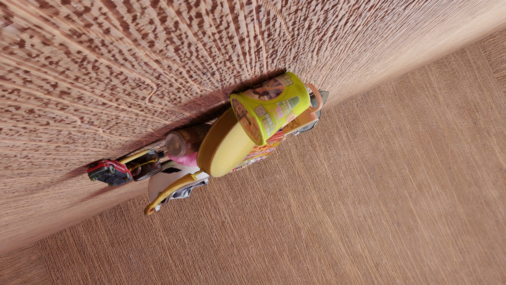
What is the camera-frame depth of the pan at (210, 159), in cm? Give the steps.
Edge pixels: (233, 109), (144, 214)
Physical size across the line of sight ≈ 30.8 cm
Size in pixels = √((233 - 144)² + (214 - 109)²) = 138 px
Focal length ≈ 360 px
Depth = focal length × physical size / size in pixels = 360 × 30.8 / 138 = 80.3 cm
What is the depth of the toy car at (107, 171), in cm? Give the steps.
Edge pixels: (88, 166), (132, 179)
Physical size across the line of sight ≈ 9.9 cm
Size in pixels = √((132 - 88)² + (179 - 166)²) = 46 px
Depth = focal length × physical size / size in pixels = 360 × 9.9 / 46 = 77.5 cm
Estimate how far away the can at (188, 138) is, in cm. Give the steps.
Edge pixels: (165, 138), (210, 127)
Physical size across the line of sight ≈ 10.3 cm
Size in pixels = √((210 - 165)² + (138 - 127)²) = 46 px
Depth = focal length × physical size / size in pixels = 360 × 10.3 / 46 = 80.6 cm
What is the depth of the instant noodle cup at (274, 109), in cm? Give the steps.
Edge pixels: (239, 122), (309, 95)
Physical size across the line of sight ≈ 14.2 cm
Size in pixels = √((309 - 239)² + (122 - 95)²) = 75 px
Depth = focal length × physical size / size in pixels = 360 × 14.2 / 75 = 68.2 cm
